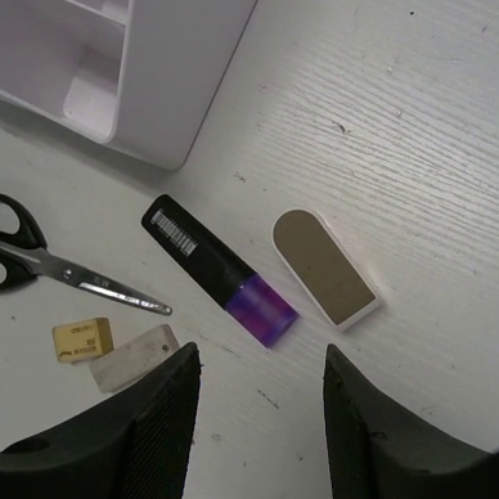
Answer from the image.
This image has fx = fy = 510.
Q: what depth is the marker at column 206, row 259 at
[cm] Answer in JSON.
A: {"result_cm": 27.7}
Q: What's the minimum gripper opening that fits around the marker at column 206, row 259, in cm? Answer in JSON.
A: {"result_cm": 2.6}
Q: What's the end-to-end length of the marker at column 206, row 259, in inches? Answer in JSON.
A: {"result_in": 4.1}
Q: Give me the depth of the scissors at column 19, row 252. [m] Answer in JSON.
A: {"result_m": 0.320}
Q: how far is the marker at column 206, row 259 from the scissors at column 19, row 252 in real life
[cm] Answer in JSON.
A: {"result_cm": 13.3}
